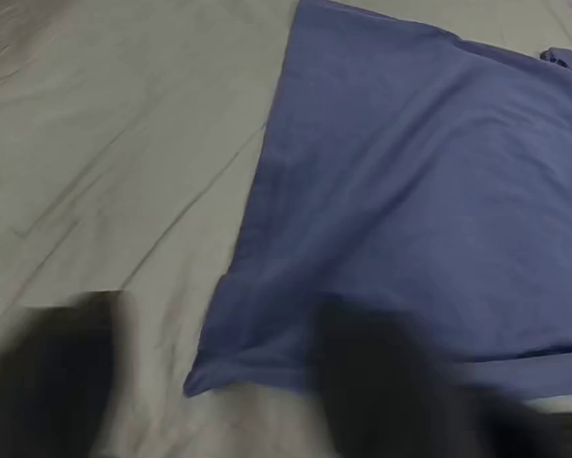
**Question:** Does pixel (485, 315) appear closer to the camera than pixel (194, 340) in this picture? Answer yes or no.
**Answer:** No

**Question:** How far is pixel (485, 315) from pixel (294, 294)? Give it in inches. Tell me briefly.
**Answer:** Looks like 5.7 in.

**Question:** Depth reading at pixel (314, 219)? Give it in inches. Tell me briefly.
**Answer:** Maybe 10.8 in.

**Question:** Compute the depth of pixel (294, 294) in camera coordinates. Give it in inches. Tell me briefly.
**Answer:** 9.5 in or so.

